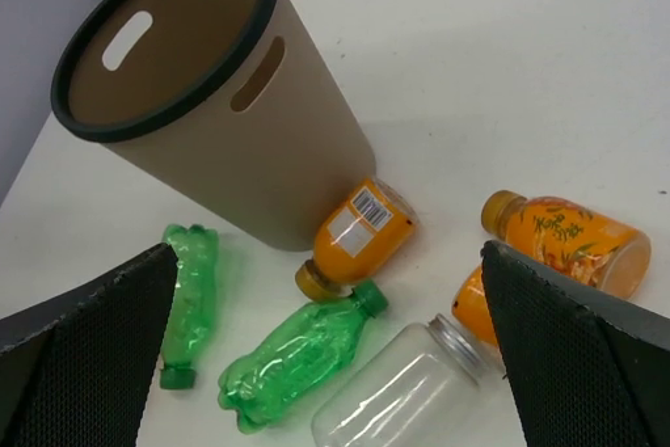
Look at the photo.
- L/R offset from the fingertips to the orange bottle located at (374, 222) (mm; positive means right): 34
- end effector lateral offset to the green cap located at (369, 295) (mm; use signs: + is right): 30
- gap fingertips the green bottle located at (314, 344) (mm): 300
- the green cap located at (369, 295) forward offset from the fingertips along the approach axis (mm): 118
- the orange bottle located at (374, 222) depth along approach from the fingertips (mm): 164
